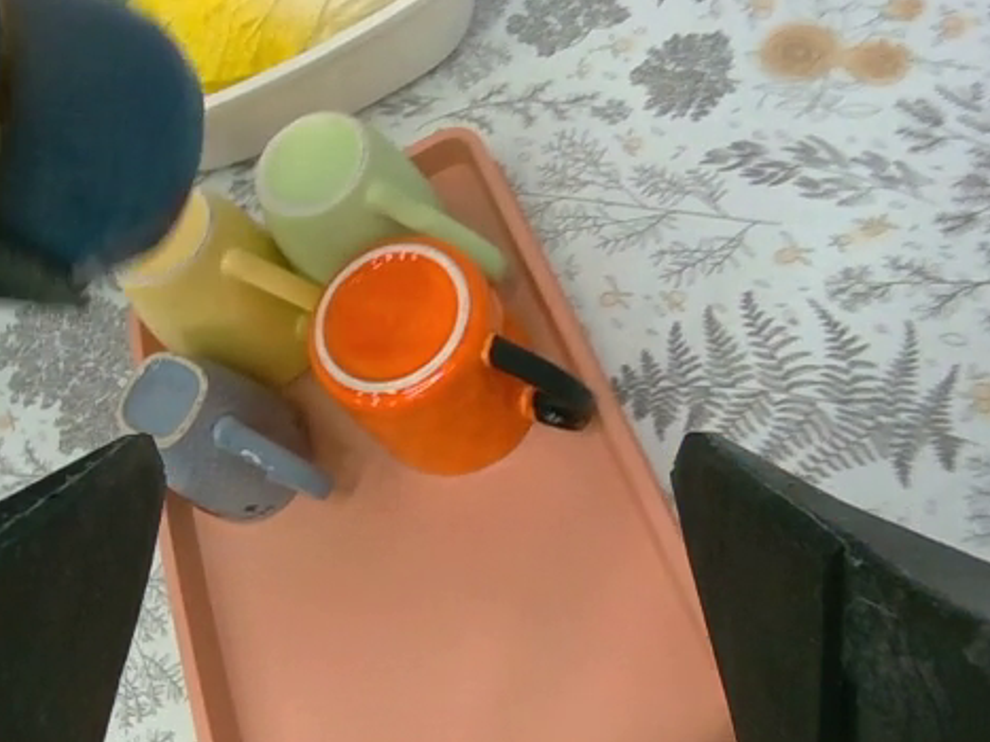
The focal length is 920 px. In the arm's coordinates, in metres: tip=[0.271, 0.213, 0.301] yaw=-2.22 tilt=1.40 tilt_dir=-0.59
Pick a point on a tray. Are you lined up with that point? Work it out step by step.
Tray: at (448, 654)
Spot straight below the gripper: (652, 698)
Error right in the image ≈ -0.087 m
Error up in the image ≈ 0.023 m
Image right, in the arm's axes = (cos(yaw), sin(yaw)) = (cos(-2.22), sin(-2.22)) = (-0.605, -0.797)
Image up, in the arm's axes = (-sin(yaw), cos(yaw)) = (0.797, -0.605)
Move = error right * image right + error up * image up = -0.087 * (-0.605, -0.797) + 0.023 * (0.797, -0.605) = (0.071, 0.055) m
New position = tip + move = (0.271, 0.213) + (0.071, 0.055) = (0.342, 0.268) m
Distance to move = sqrt(0.071^2 + 0.055^2) = 0.090 m
Lined up (within 0.02 m)? 0.090 >= 0.02, so no
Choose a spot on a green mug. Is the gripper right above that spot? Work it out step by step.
Green mug: at (348, 193)
Spot straight below the gripper: (652, 698)
Error right in the image ≈ -0.091 m
Error up in the image ≈ 0.198 m
Image right, in the arm's axes = (cos(yaw), sin(yaw)) = (cos(-2.22), sin(-2.22)) = (-0.605, -0.797)
Image up, in the arm's axes = (-sin(yaw), cos(yaw)) = (0.797, -0.605)
Move = error right * image right + error up * image up = -0.091 * (-0.605, -0.797) + 0.198 * (0.797, -0.605) = (0.213, -0.047) m
New position = tip + move = (0.271, 0.213) + (0.213, -0.047) = (0.484, 0.166) m
Distance to move = sqrt(0.213^2 + (-0.047)^2) = 0.218 m
Lined up (within 0.02 m)? 0.218 >= 0.02, so no
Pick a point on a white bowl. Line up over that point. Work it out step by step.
White bowl: at (291, 87)
Spot straight below the gripper: (652, 698)
Error right in the image ≈ -0.153 m
Error up in the image ≈ 0.326 m
Image right, in the arm's axes = (cos(yaw), sin(yaw)) = (cos(-2.22), sin(-2.22)) = (-0.605, -0.797)
Image up, in the arm's axes = (-sin(yaw), cos(yaw)) = (0.797, -0.605)
Move = error right * image right + error up * image up = -0.153 * (-0.605, -0.797) + 0.326 * (0.797, -0.605) = (0.352, -0.075) m
New position = tip + move = (0.271, 0.213) + (0.352, -0.075) = (0.623, 0.138) m
Distance to move = sqrt(0.352^2 + (-0.075)^2) = 0.360 m
Lined up to begin with (within 0.02 m)? 0.360 >= 0.02, so no
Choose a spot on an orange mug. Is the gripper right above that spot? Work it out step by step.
Orange mug: at (429, 367)
Spot straight below the gripper: (652, 698)
Error right in the image ≈ -0.062 m
Error up in the image ≈ 0.116 m
Image right, in the arm's axes = (cos(yaw), sin(yaw)) = (cos(-2.22), sin(-2.22)) = (-0.605, -0.797)
Image up, in the arm's axes = (-sin(yaw), cos(yaw)) = (0.797, -0.605)
Move = error right * image right + error up * image up = -0.062 * (-0.605, -0.797) + 0.116 * (0.797, -0.605) = (0.130, -0.021) m
New position = tip + move = (0.271, 0.213) + (0.130, -0.021) = (0.401, 0.192) m
Distance to move = sqrt(0.130^2 + (-0.021)^2) = 0.132 m
Lined up (within 0.02 m)? 0.132 >= 0.02, so no
